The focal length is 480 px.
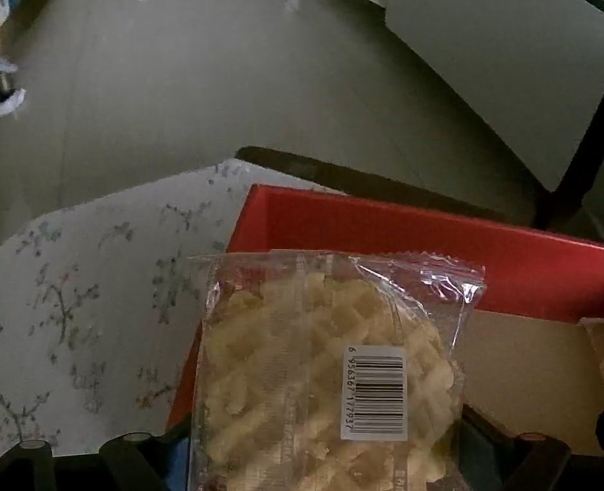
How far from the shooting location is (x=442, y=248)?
278mm

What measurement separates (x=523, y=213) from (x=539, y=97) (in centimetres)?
21.4

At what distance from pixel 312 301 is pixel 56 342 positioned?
214mm

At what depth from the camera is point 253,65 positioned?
3.410ft

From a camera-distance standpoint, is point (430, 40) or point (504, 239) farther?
point (430, 40)

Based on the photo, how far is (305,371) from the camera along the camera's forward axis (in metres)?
0.128

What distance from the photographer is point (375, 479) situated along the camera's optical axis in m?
0.113

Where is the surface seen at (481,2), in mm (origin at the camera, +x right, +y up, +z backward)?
(278, 402, -671)

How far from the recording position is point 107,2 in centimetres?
133.3

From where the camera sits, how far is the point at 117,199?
14.68 inches

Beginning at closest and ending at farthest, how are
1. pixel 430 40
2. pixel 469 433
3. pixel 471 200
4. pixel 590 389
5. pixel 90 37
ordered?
pixel 469 433 → pixel 590 389 → pixel 471 200 → pixel 430 40 → pixel 90 37

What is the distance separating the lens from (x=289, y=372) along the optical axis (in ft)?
0.420

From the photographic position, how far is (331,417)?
12.1cm

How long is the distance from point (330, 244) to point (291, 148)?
58.1 centimetres

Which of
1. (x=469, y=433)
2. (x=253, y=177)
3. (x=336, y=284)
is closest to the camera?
(x=469, y=433)

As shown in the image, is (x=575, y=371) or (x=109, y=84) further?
(x=109, y=84)

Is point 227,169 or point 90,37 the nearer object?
point 227,169

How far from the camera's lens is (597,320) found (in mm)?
282

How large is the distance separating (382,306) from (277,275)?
0.033 metres

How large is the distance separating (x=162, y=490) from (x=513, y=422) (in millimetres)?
234

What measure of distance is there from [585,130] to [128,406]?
594mm

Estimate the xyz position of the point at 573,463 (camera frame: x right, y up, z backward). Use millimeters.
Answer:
(58, -45, -83)

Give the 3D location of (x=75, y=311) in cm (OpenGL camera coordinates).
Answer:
(-15.1, -4.0, -29.3)
